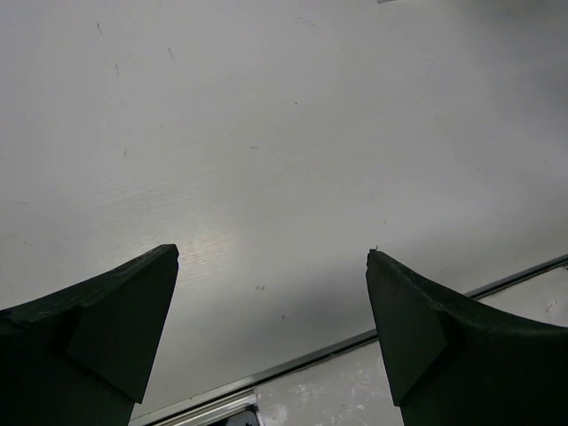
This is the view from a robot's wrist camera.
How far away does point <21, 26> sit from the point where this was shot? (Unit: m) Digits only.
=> 0.391
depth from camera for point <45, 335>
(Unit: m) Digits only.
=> 0.069
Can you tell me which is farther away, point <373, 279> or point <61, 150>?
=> point <61, 150>
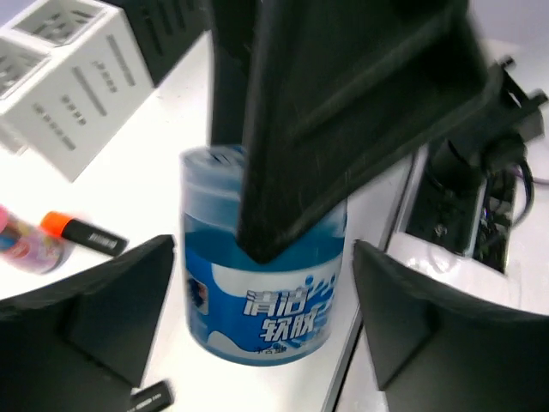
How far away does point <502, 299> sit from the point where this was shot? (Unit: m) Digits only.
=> 0.358
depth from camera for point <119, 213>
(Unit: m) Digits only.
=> 0.417
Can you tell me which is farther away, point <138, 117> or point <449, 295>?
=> point <138, 117>
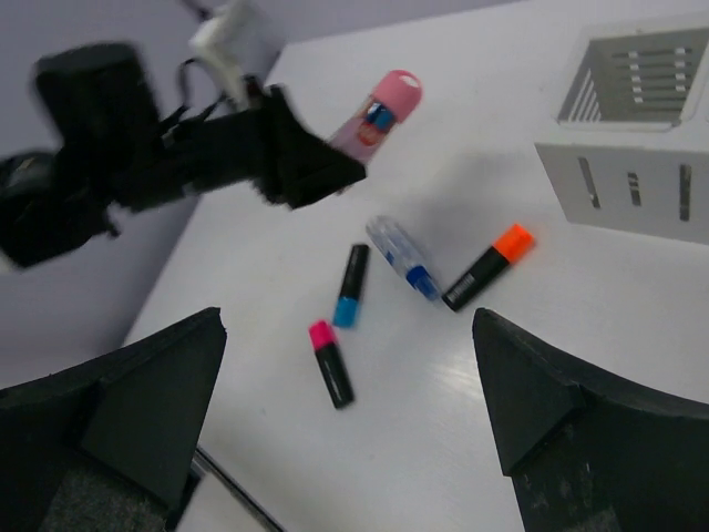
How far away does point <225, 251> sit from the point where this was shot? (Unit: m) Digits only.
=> 0.707
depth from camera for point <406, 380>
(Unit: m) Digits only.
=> 0.440
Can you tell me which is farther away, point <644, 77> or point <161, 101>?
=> point <161, 101>
